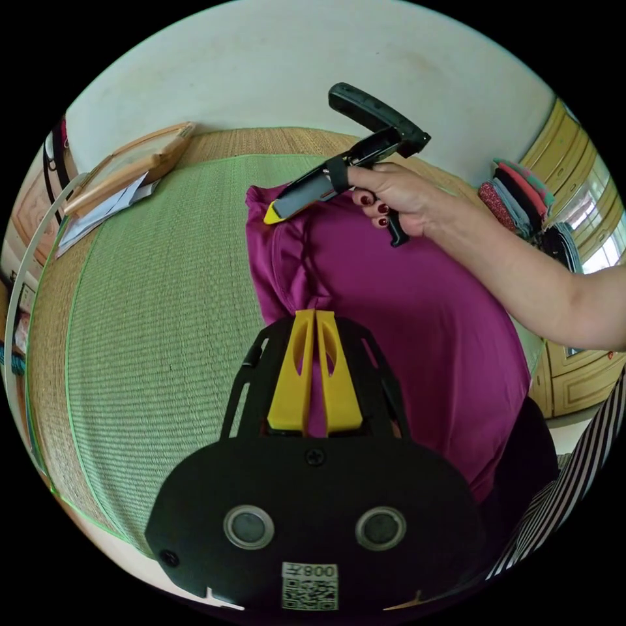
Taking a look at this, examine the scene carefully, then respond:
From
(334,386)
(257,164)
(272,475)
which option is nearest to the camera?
(272,475)

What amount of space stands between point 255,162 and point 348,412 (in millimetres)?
501

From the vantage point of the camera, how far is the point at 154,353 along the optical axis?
0.546ft

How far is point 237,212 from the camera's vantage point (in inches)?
10.25

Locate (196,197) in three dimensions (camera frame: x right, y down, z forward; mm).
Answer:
(-226, -224, 257)

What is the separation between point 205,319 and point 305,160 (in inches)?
17.61

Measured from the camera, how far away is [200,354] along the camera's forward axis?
18.2 centimetres

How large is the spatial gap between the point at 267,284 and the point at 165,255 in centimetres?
17.6

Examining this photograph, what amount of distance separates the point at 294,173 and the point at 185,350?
399mm

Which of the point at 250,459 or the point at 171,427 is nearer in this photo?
the point at 250,459

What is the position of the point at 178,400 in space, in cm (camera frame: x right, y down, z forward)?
(-15.5, 9.3, 15.7)

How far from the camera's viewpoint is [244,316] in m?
0.208

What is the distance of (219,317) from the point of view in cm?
20.1

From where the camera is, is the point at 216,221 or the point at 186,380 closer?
the point at 186,380

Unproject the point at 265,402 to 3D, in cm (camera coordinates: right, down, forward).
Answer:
(-2.1, 3.4, 6.7)

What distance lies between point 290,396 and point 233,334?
15.4 cm

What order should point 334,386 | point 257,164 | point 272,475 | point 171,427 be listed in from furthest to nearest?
point 257,164, point 171,427, point 334,386, point 272,475

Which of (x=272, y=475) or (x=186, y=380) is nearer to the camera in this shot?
(x=272, y=475)

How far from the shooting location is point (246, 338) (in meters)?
0.200

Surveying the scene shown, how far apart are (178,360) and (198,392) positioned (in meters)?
0.044

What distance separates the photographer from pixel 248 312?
21.1 cm

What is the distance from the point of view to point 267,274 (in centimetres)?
20.9

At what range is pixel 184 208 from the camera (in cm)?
24.4
